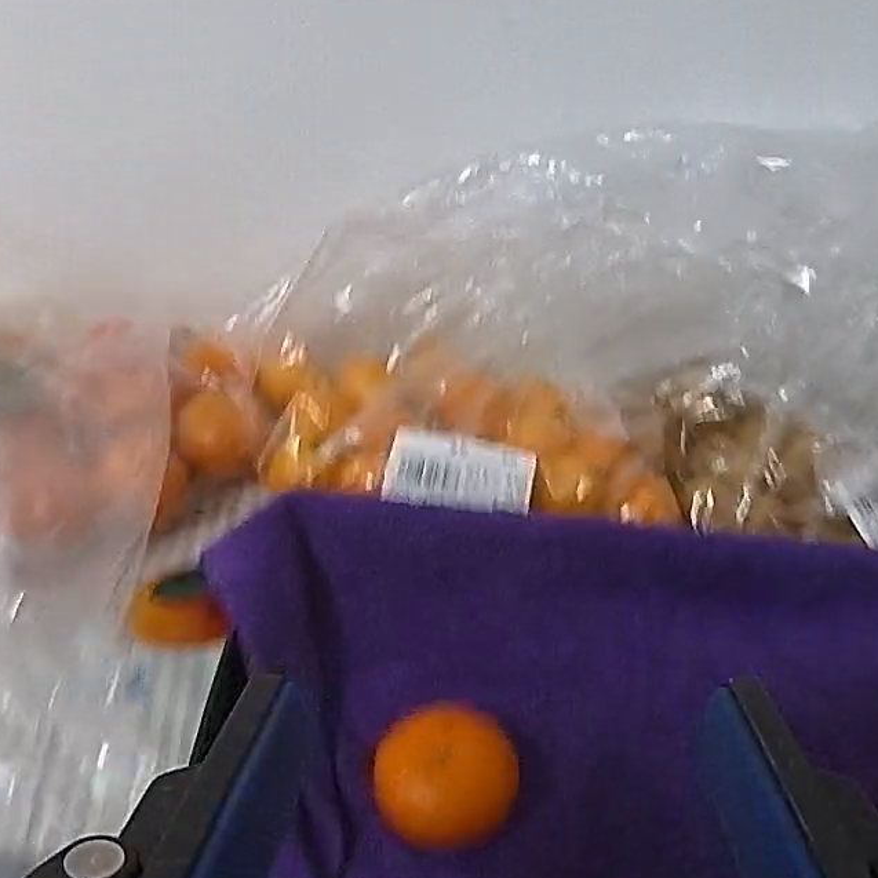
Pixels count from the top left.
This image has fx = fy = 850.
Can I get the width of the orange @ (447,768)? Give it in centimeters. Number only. 4.0
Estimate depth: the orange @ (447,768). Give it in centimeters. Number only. 22.1
